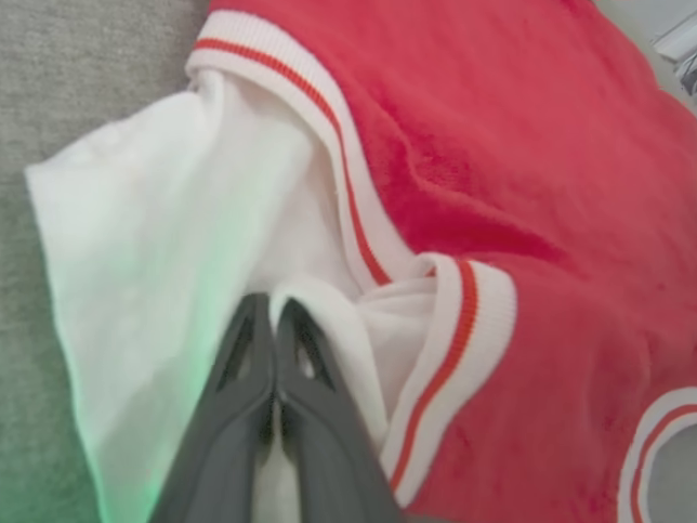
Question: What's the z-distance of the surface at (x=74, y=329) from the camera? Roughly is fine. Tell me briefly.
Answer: Roughly 0.08 m.

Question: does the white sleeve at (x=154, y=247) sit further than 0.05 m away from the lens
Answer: Yes

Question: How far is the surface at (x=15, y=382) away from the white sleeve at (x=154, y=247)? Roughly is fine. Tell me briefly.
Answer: Somewhere around 0.03 m.

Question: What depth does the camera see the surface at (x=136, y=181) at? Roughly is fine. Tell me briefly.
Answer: Looks like 0.09 m.

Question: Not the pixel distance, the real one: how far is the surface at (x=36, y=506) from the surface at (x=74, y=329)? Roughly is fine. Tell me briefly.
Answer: They're about 0.03 m apart.

